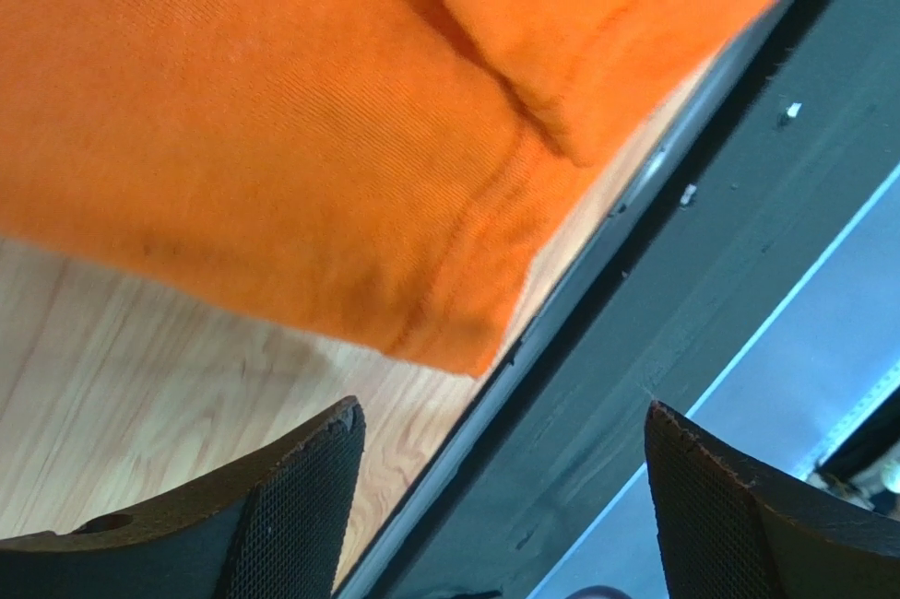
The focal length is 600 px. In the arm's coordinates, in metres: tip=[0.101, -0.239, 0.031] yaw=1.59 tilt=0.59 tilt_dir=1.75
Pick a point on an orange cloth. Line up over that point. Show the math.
Orange cloth: pixel (322, 158)
Going straight down, the gripper lands at: (476, 383)
Error right in the image ≈ -0.025 m
Error up in the image ≈ 0.068 m
Image right, in the arm's axes = (cos(yaw), sin(yaw)) = (cos(1.59), sin(1.59)) = (-0.019, 1.000)
Image up, in the arm's axes = (-sin(yaw), cos(yaw)) = (-1.000, -0.019)
Move = error right × image right + error up × image up = -0.025 × (-0.019, 1.000) + 0.068 × (-1.000, -0.019) = (-0.068, -0.026) m
Goal = tip + move = (0.101, -0.239) + (-0.068, -0.026) = (0.033, -0.265) m
Distance to move = √((-0.068)² + (-0.026)²) = 0.073 m
Lined up before moving (within 0.02 m)? 0.073 ≥ 0.02, so no
